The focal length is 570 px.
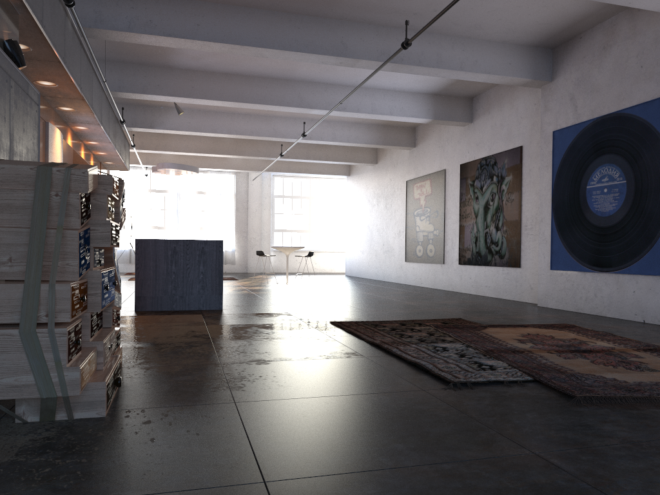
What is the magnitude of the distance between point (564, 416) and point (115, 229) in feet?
8.91

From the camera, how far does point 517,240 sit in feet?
32.8

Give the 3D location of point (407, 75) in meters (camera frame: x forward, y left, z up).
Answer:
(10.15, -0.95, 3.28)

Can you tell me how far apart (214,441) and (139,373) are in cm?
155

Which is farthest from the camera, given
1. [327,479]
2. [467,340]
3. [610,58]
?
[610,58]

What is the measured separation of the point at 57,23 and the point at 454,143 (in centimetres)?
847

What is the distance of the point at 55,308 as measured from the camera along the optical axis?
2.57 m

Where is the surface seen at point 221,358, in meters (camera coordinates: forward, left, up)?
(4.33, 1.01, -0.74)

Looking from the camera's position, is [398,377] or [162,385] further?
[398,377]

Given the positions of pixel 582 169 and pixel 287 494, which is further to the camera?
pixel 582 169

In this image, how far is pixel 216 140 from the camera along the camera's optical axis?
1574 centimetres

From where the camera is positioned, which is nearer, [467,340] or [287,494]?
[287,494]

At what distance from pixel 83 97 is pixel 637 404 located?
692 cm

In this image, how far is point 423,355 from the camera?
4438 millimetres

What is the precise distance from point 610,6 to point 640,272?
3382 millimetres

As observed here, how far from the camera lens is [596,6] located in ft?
23.7

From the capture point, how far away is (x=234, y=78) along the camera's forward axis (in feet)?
33.4

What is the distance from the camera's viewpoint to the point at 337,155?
1675cm

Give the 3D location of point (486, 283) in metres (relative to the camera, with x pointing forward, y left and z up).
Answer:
(10.98, -2.55, -0.45)

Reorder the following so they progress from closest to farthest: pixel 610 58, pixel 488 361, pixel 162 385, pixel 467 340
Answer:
pixel 162 385 → pixel 488 361 → pixel 467 340 → pixel 610 58

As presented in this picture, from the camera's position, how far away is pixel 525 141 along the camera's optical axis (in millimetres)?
9791

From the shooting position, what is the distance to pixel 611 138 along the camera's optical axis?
24.7 feet

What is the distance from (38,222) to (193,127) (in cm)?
1072
